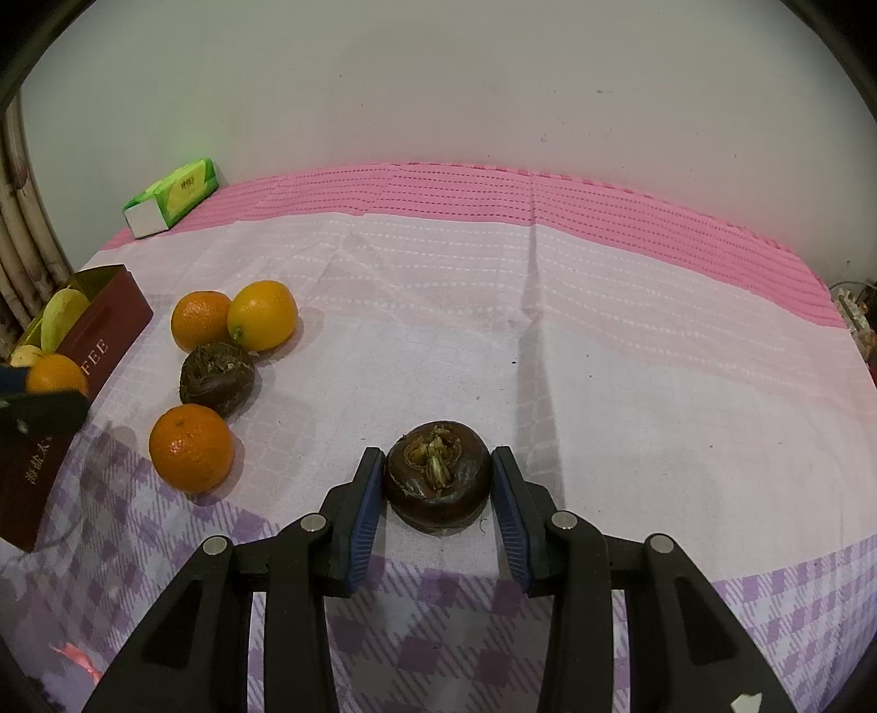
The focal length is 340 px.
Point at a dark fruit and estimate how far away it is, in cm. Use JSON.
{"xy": [439, 471], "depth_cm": 10.1}
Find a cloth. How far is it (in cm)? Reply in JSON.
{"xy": [662, 367], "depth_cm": 15.4}
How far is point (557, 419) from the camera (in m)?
0.124
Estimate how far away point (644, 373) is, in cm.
15.1
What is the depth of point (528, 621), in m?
0.088
